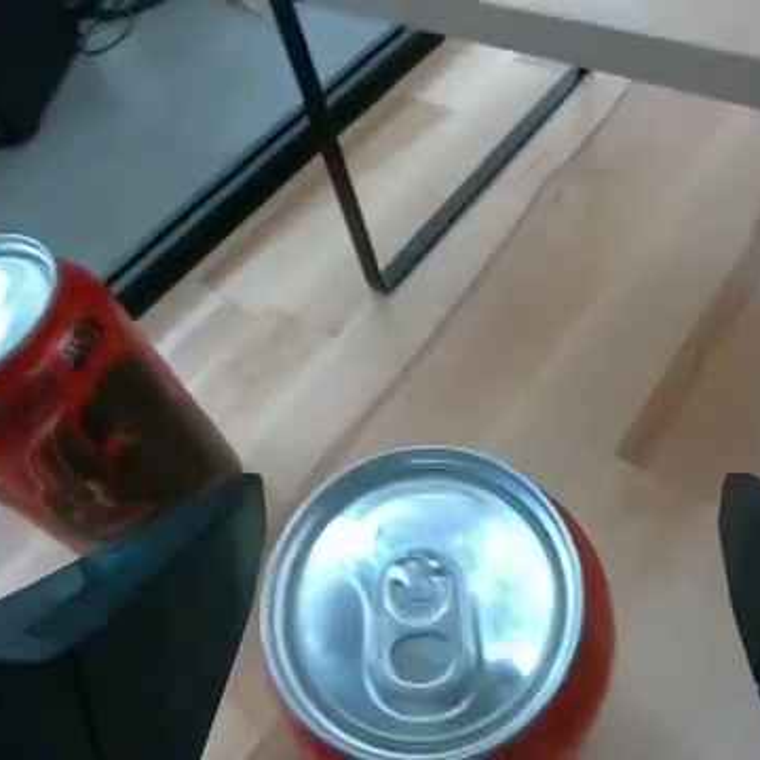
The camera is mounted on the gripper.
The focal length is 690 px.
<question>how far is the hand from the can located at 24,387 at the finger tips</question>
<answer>0.123 m</answer>
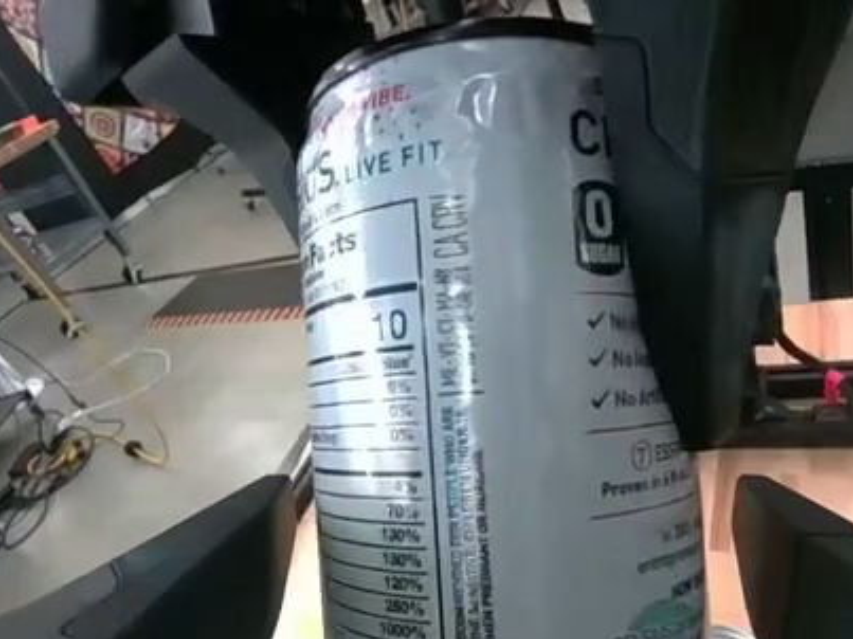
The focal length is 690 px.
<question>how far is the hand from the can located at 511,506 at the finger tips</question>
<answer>0.028 m</answer>
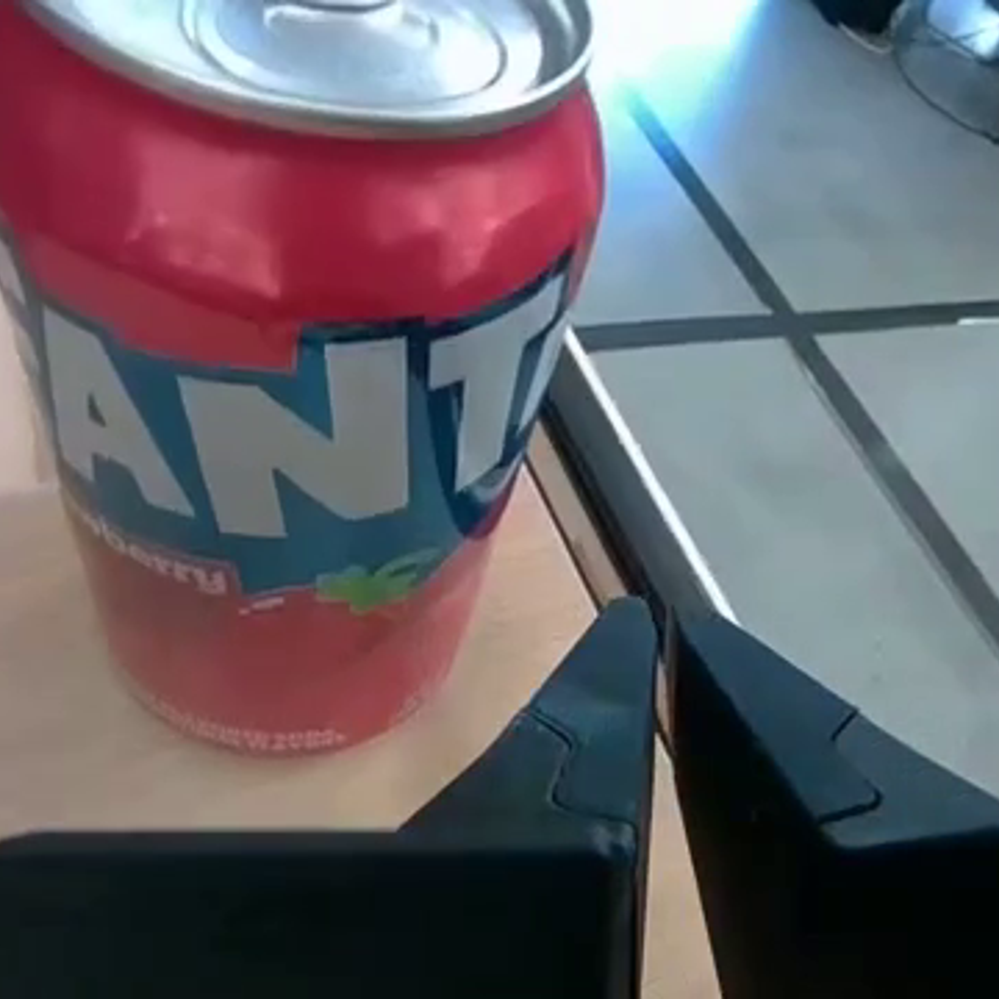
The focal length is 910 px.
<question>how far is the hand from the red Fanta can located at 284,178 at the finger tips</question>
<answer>0.067 m</answer>
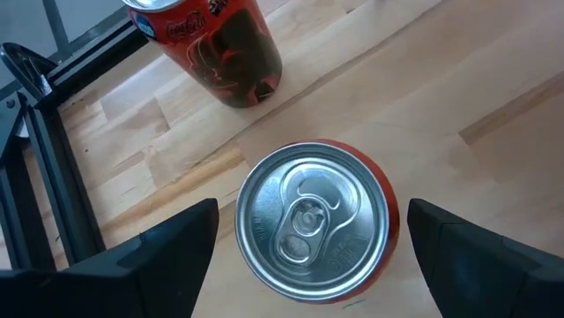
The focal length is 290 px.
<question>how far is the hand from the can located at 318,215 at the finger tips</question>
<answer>0.010 m</answer>
